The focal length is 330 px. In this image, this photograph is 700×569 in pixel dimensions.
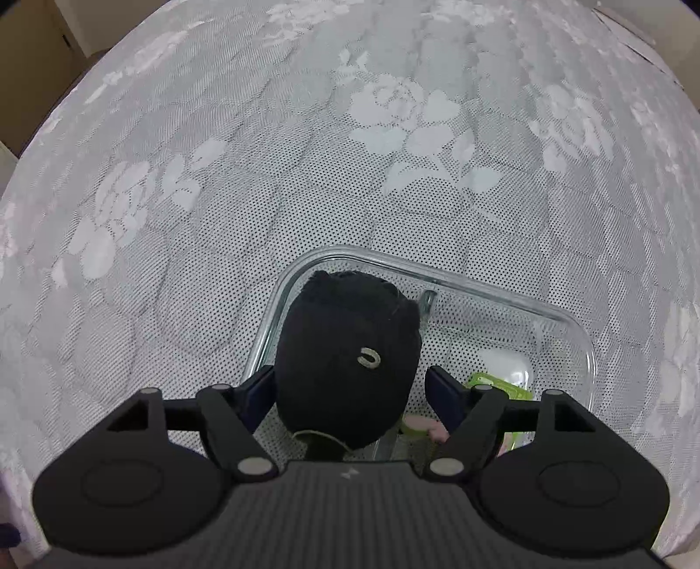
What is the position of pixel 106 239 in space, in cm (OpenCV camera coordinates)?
(-22.9, -5.3, 23.6)

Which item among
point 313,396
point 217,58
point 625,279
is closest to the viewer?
point 313,396

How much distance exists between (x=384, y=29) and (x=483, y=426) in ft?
1.569

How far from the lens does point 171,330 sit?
0.217 metres

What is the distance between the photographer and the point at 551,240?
0.804 ft

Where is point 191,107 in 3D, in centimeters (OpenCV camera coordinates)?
(-17.8, -20.9, 28.3)

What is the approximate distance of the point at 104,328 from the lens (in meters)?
0.213

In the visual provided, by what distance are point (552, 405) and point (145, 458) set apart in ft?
0.326

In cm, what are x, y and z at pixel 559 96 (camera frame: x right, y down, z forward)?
(28.1, -27.1, 31.0)

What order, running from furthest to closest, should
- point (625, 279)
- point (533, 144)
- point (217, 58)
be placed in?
point (217, 58)
point (533, 144)
point (625, 279)

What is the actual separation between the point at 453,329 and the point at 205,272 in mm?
188

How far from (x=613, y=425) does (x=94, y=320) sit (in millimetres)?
461

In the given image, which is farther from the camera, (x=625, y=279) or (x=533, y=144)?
(x=533, y=144)

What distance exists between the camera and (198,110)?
28.1 centimetres

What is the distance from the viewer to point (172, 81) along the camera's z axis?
0.987 ft

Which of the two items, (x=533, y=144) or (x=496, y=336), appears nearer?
(x=496, y=336)

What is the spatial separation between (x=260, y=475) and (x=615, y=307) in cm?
31.5

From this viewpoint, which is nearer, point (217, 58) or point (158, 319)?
point (158, 319)

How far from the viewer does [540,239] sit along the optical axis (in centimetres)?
24.5

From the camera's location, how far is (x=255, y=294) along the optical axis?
0.746 ft

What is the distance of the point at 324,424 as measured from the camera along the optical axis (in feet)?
0.355

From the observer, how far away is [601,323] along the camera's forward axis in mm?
224

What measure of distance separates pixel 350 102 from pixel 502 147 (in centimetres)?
15.8
